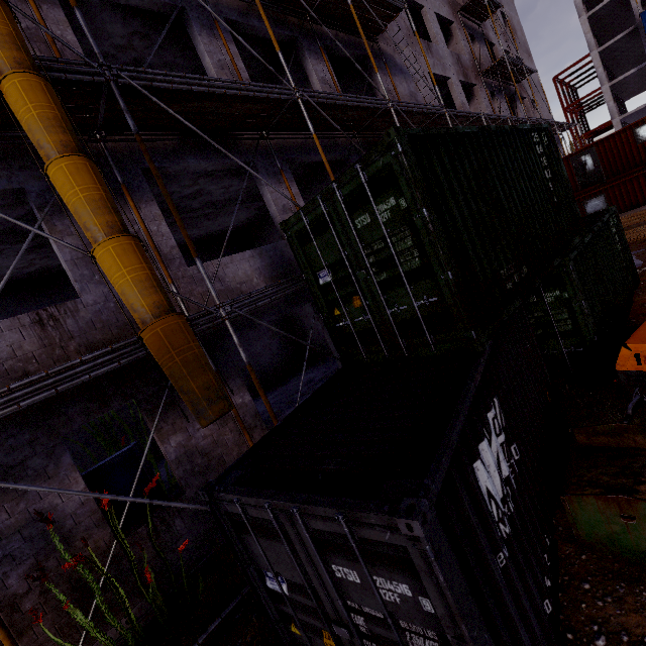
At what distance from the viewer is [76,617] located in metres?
4.37

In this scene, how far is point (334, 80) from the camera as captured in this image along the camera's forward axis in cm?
1095

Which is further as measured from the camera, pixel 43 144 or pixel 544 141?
pixel 544 141

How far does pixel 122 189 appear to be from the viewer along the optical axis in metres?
6.16

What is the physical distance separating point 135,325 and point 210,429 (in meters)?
2.49

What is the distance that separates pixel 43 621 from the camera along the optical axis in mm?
4613

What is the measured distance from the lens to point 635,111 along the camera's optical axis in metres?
37.2

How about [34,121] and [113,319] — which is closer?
[34,121]

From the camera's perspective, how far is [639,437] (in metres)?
3.95

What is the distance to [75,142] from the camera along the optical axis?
351 cm

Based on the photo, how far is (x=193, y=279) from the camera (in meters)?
6.90

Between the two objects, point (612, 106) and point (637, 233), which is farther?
point (612, 106)

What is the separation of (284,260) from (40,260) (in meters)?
7.75

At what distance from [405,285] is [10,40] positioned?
16.6ft

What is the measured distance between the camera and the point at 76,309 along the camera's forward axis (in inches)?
218

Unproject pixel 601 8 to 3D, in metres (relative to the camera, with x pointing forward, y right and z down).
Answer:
(36.38, 31.32, -35.41)

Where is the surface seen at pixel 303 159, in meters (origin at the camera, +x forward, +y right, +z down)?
(9.88, -0.60, -4.98)

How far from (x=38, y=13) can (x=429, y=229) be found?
8060mm

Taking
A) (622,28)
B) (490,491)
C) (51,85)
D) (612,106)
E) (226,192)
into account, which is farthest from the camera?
(622,28)

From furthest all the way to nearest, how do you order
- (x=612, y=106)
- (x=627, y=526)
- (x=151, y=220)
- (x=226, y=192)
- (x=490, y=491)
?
(x=612, y=106) > (x=226, y=192) > (x=151, y=220) > (x=627, y=526) > (x=490, y=491)

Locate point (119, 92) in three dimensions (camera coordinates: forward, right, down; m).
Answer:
(4.96, -3.13, -3.55)

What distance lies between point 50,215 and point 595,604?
9.01m

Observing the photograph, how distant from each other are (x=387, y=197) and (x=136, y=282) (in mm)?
2912
